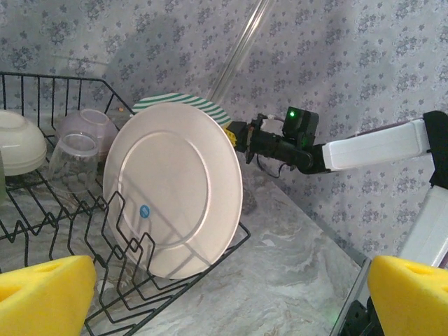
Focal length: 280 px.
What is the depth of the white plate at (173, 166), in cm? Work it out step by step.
Physical size ≈ 24.6 cm
Opposite edges: (173, 103), (173, 278)
Size in the image = 278 - 103 = 175 px
Distance = focal length · physical size / size in the image = 280 · 24.6 / 175 = 39.4 cm
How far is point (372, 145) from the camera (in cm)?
48.3
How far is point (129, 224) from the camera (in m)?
0.420
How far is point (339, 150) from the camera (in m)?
0.526
